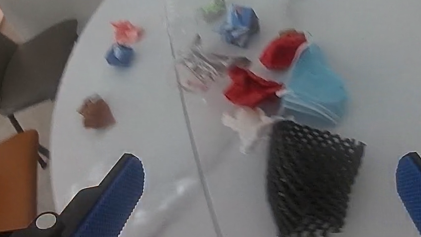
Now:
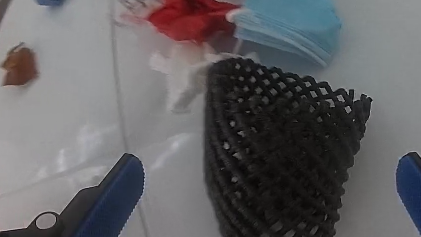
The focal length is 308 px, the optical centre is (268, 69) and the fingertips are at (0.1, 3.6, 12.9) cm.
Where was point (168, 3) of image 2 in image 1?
[235, 82]
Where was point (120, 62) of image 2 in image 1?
[192, 118]
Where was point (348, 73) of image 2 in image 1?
[351, 128]
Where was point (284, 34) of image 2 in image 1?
[311, 104]
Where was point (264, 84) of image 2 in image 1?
[302, 136]
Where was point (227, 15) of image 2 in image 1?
[277, 92]
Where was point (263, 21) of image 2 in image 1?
[299, 96]
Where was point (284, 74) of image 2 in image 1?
[311, 130]
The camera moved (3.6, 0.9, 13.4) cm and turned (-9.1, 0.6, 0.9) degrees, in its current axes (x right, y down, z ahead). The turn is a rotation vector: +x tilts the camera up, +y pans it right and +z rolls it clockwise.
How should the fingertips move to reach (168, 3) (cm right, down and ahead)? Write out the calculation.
Match in image 1: (235, 82)
Lens distortion: too large to triangulate
Depth ≈ 23.7 cm
Right of the camera ≈ -8.1 cm
Down from the camera ≈ -5.3 cm
From the fingertips = (right, down, depth) − fingertips = (-8.1, -5.3, 23.7) − (0.1, 3.6, 12.9) = (-8.2, -8.9, 10.8) cm
Is that point where the fingertips would close? no
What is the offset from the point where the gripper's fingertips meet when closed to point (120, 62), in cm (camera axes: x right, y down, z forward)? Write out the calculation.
Match in image 1: (192, 118)
Lens distortion: too large to triangulate
Depth ≈ 27.4 cm
Right of the camera ≈ -14.3 cm
Down from the camera ≈ -0.6 cm
From the fingertips = (right, down, depth) − fingertips = (-14.3, -0.6, 27.4) − (0.1, 3.6, 12.9) = (-14.4, -4.2, 14.5) cm
Is that point where the fingertips would close? no
